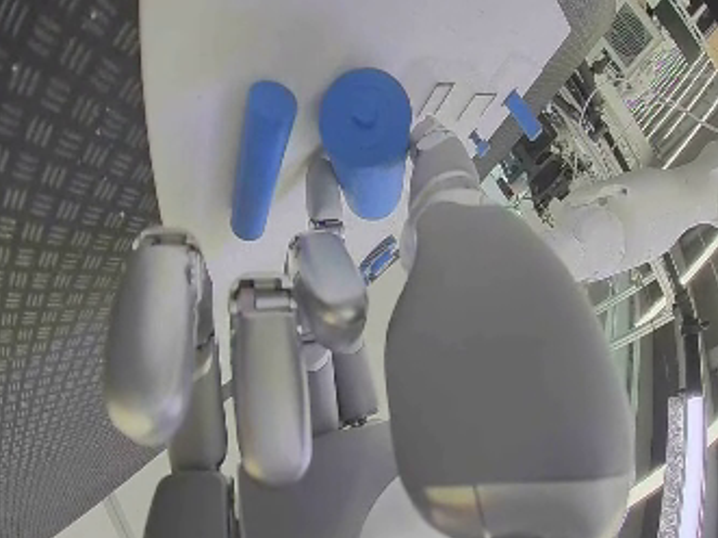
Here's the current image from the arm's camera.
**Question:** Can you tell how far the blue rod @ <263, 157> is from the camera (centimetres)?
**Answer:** ~8.5 cm.

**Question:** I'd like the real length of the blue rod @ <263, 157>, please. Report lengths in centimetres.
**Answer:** ~5.2 cm.

